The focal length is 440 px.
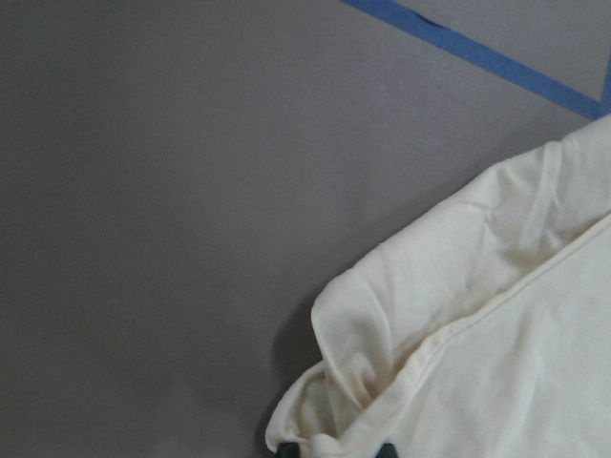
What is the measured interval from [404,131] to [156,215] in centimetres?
9.9

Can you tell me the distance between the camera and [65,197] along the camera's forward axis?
0.477 ft

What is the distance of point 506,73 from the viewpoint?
186 millimetres

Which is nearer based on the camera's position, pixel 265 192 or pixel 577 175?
pixel 265 192

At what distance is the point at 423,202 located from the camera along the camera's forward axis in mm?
176

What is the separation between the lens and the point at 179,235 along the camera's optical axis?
0.503 feet

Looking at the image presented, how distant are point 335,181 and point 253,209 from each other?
3.3 cm

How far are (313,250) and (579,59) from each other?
149 mm

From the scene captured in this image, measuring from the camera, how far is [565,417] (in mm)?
181

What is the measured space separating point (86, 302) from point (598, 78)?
0.752 feet

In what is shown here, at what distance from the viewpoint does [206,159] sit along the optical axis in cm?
15.7

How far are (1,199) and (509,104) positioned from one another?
192 mm

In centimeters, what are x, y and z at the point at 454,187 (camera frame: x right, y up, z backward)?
(6.0, 1.8, -17.9)

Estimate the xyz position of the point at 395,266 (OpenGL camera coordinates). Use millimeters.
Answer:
(33, -13, -164)

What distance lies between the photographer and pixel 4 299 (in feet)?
0.46

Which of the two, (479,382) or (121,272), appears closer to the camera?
(121,272)

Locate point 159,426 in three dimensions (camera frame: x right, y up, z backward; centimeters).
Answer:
(-4.9, -6.5, -14.7)

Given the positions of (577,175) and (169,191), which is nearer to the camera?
(169,191)

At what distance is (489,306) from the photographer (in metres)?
0.17

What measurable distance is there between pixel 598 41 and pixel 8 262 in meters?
0.25

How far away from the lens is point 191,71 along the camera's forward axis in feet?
0.52
